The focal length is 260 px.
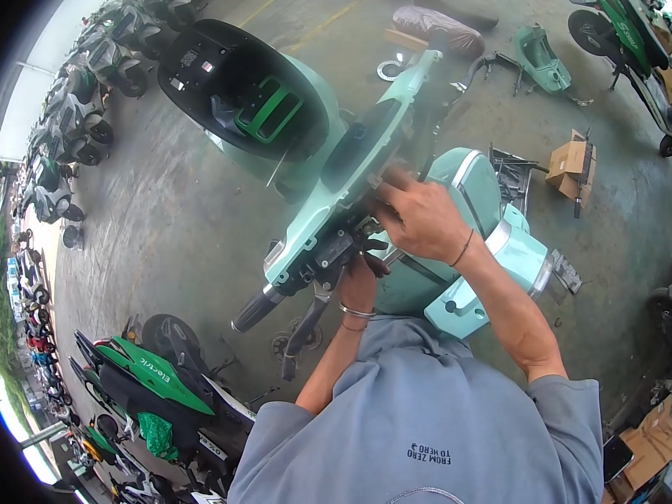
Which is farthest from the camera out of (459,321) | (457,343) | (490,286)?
(457,343)

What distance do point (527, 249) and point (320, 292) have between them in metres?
0.441

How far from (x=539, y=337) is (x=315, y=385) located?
0.361m

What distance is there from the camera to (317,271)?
33.3cm

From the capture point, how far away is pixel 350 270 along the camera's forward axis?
0.365 m

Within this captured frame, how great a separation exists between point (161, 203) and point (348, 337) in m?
1.955

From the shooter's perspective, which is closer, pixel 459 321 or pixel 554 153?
pixel 459 321

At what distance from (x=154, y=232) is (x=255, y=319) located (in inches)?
74.66

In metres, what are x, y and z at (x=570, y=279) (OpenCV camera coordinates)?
(1.455, 0.178, 1.121)

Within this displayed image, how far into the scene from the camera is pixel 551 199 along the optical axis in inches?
44.41

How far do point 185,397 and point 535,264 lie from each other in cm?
152.9

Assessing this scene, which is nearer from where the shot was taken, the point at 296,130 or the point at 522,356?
the point at 522,356

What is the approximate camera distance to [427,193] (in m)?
0.268

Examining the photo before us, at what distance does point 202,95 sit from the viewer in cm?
56.6

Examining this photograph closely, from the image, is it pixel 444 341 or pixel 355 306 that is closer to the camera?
pixel 355 306

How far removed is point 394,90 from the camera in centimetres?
30.3

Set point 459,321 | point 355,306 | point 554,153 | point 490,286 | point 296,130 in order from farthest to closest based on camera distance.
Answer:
point 554,153 > point 296,130 > point 459,321 > point 355,306 > point 490,286

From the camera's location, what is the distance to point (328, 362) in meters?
0.394

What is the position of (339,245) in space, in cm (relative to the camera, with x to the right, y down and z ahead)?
(0.4, -0.7, 31.1)

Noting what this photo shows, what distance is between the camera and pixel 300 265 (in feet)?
1.079

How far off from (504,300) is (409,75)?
0.337 m

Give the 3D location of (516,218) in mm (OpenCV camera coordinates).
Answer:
(463, -87, 547)

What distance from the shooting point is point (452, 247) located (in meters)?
0.263
